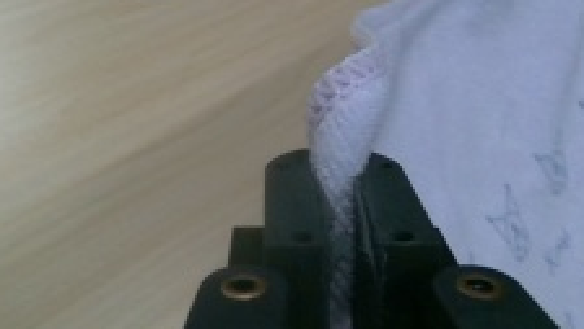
Let me know the depth of the point at column 50, row 317. Measure in cm. Leave out the unit.

22.9

How far does the camera sit from the point at column 14, row 185 in cm? Leave out the unit.

27.0

Work out how far the point at column 48, row 278 is from the point at column 346, row 252. Measure in cm. Leave out the unit.

18.7

For this image, determine the depth of the point at column 346, row 252. Measure in cm. Leave out the unit.

9.8

What distance separates the point at column 323, row 221 from the camera in cm? Leave out the unit.

8.8

What's the range from the camera to the point at column 354, row 148 in cm? Leave out the unit.

11.0

